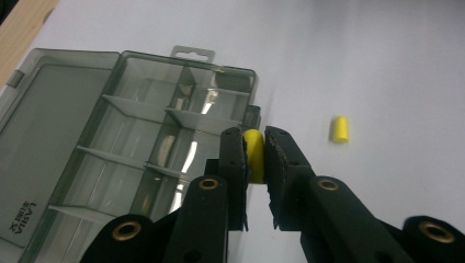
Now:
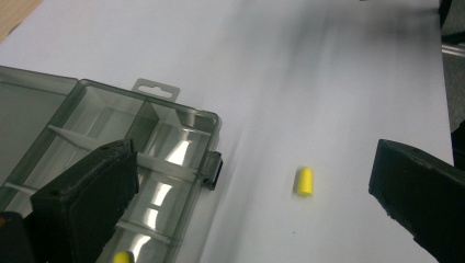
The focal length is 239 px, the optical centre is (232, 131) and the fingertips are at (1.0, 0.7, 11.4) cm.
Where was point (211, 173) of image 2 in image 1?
[253, 125]
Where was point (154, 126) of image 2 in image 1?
[192, 91]
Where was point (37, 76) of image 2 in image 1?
[80, 54]
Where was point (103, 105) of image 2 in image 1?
[142, 76]
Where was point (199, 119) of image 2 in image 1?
[235, 79]
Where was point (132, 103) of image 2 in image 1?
[169, 71]
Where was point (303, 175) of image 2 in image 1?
[339, 123]
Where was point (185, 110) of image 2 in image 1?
[223, 70]
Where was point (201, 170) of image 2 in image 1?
[245, 122]
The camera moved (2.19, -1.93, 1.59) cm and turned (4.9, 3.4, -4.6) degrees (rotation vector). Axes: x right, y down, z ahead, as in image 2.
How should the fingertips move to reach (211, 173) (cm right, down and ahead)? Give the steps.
Match in image 1: (253, 125)
Lens distortion: small
Corrected for the turn = (253, 125) rotated by (-4.9, -3.4, 4.6) degrees = (238, 147)
Parallax in x = 238 - 211 = 27 px
Pixels from centre = 238 - 232 = 6 px
Depth = (focal length * move right - pixels from centre * move ahead) / parallax = (239 * 2.19 - 6 * 1.59) / 27 = (523.41 - 9.54) / 27 = 513.87 / 27 = 19.0 cm
Right of the camera = (x - centre x) * depth / focal length = (211 - 232) * 19.0 / 239 = -1.7 cm
Down from the camera = (y - centre y) * depth / focal length = (173 - 131) * 19.0 / 239 = 3.3 cm
From the fingertips = (right, down, depth) - fingertips = (-1.7, 3.3, 19.0) - (1.0, 0.7, 11.4) = (-2.7, 2.6, 7.6) cm
Between the fingers? no
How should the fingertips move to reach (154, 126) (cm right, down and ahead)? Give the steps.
Match in image 1: (192, 91)
Lens distortion: small
Corrected for the turn = (192, 91) rotated by (-4.9, -3.4, 4.6) degrees = (180, 108)
Parallax in x = 180 - 154 = 26 px
Pixels from centre = 180 - 232 = -52 px
Depth = (focal length * move right - pixels from centre * move ahead) / parallax = (239 * 2.19 - (-52) * 1.59) / 26 = (523.41 - (-82.68)) / 26 = 606.09 / 26 = 23.3 cm
Right of the camera = (x - centre x) * depth / focal length = (154 - 232) * 23.3 / 239 = -7.6 cm
Down from the camera = (y - centre y) * depth / focal length = (126 - 131) * 23.3 / 239 = -0.5 cm
From the fingertips = (right, down, depth) - fingertips = (-7.6, -0.5, 23.3) - (1.0, 0.7, 11.4) = (-8.6, -1.2, 11.9) cm
Between the fingers? no
